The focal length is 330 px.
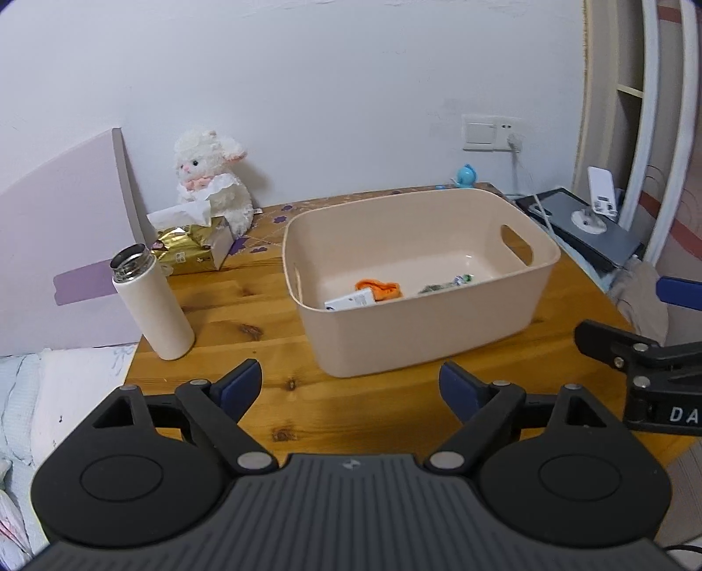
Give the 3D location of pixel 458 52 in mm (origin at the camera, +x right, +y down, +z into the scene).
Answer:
(237, -521, 565)

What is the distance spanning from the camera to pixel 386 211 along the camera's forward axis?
451 millimetres

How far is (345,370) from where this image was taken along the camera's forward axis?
0.34 m

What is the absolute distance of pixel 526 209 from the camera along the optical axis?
0.73 m

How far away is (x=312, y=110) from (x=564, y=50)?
27.06 inches

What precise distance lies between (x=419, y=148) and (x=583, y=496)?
2.517ft

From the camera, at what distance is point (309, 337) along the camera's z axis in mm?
315

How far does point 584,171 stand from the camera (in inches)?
29.70

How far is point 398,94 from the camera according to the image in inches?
24.49

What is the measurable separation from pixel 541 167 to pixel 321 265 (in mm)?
711

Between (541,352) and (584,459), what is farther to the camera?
(541,352)

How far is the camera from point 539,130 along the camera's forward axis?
0.69 m

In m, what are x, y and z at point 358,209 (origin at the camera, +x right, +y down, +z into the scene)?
(0.008, -0.105, 0.440)

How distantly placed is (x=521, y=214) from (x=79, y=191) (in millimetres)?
894

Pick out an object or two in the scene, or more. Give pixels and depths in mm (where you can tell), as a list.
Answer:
- wooden table (246, 316): 456 mm
- white flask (152, 303): 340 mm
- beige plastic bin (421, 325): 304 mm
- small white box (351, 302)
- lilac board (57, 237)
- white plush lamb (211, 176): 574 mm

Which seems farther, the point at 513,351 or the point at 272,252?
the point at 272,252

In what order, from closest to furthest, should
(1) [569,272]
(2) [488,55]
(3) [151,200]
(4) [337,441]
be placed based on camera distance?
(4) [337,441] → (1) [569,272] → (2) [488,55] → (3) [151,200]

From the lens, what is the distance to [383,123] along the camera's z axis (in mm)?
661
